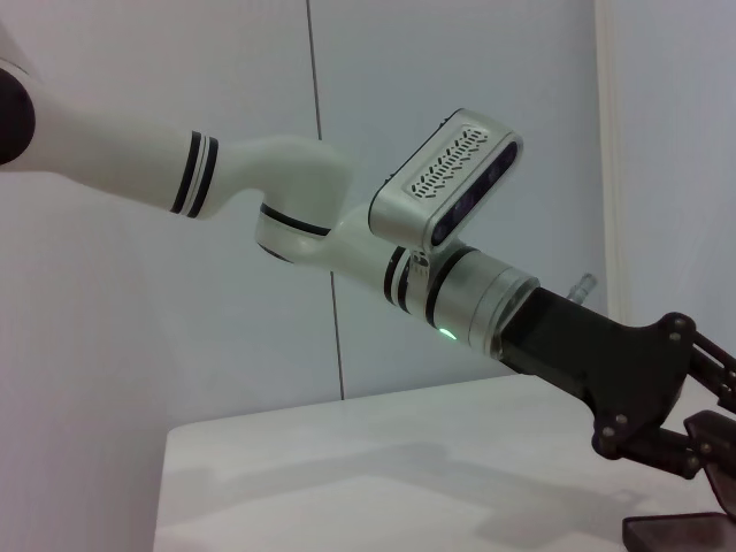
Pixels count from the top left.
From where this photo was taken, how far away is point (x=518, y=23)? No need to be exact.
About 82cm from the camera.
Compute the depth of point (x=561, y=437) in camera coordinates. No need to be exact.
Around 65cm.
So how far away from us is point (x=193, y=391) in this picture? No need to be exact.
About 79cm.
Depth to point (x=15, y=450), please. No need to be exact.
Looks like 75cm.
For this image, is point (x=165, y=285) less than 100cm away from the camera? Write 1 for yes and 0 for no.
1
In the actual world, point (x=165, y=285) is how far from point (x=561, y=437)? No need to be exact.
Estimated: 44cm.
